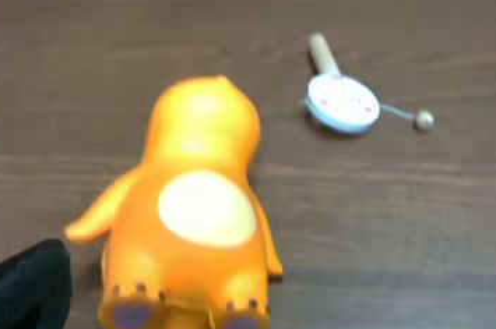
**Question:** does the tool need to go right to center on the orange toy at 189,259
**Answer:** no

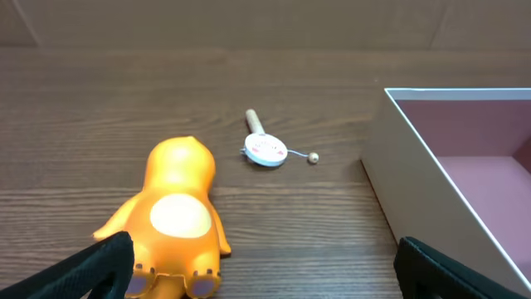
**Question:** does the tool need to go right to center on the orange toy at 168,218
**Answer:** no

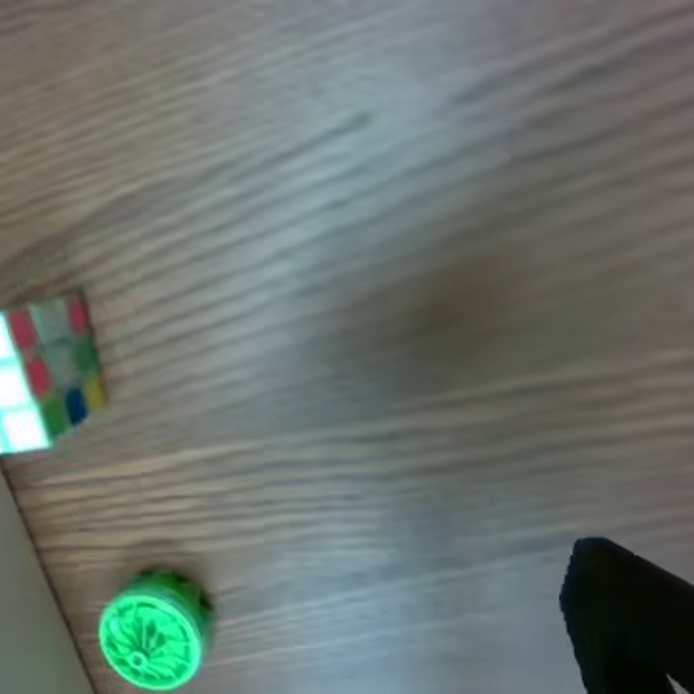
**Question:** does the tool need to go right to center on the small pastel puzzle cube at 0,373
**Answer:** no

